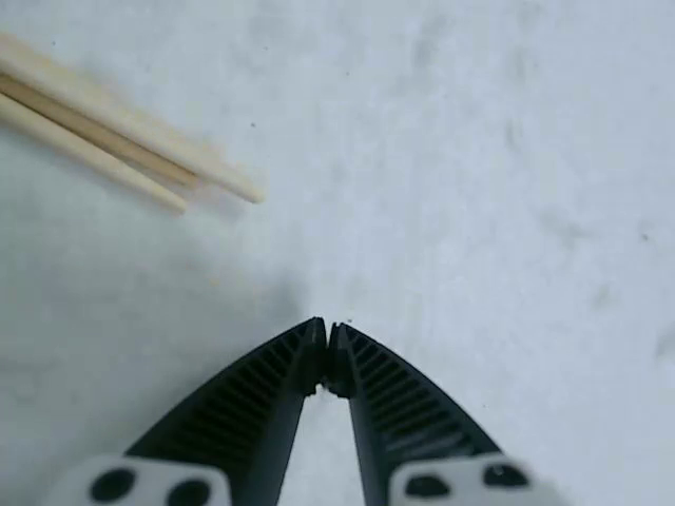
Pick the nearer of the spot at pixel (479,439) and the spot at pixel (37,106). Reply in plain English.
The spot at pixel (479,439) is nearer the lens.

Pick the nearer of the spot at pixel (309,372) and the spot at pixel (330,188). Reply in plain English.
The spot at pixel (309,372) is nearer the lens.

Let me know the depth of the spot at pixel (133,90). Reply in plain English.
That's 13.1 centimetres.

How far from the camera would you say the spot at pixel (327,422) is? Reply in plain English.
Somewhere near 14.5 centimetres.

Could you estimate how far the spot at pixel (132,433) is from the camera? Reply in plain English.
About 12.8 centimetres from the camera.

